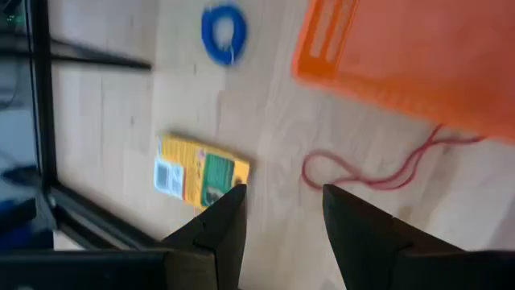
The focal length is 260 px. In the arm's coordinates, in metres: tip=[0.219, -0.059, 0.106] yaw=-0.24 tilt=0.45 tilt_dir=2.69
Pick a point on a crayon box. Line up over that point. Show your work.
Crayon box: at (202, 171)
Going straight down, the gripper lands at: (336, 135)
Gap right in the picture: about -0.139 m
Gap up in the picture: about -0.051 m
Picture right, in the arm's axes = (cos(yaw), sin(yaw)) = (cos(-0.24), sin(-0.24)) = (0.971, -0.238)
Picture up, in the arm's axes = (-sin(yaw), cos(yaw)) = (0.238, 0.971)
Move = gap right * picture right + gap up * picture up = -0.139 * (0.971, -0.238) + (-0.051) * (0.238, 0.971) = (-0.147, -0.016) m
Target = tip + move = (0.219, -0.059) + (-0.147, -0.016) = (0.072, -0.075) m
Length of the move = sqrt((-0.147)^2 + (-0.016)^2) = 0.148 m
Lined up before the move (within 0.02 m)? 0.148 >= 0.02, so no
